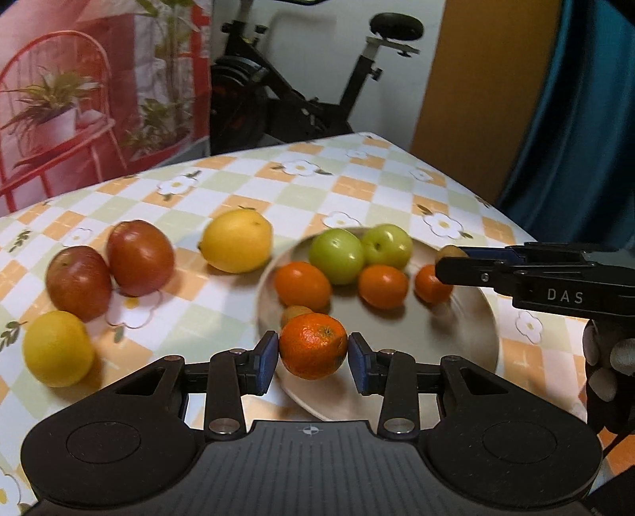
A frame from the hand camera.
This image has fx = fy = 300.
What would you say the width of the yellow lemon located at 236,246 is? 64 millimetres.
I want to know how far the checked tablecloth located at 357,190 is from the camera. 395 millimetres.
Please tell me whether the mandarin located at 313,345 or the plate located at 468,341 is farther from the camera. The plate.
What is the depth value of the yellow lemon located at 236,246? 233 millimetres.
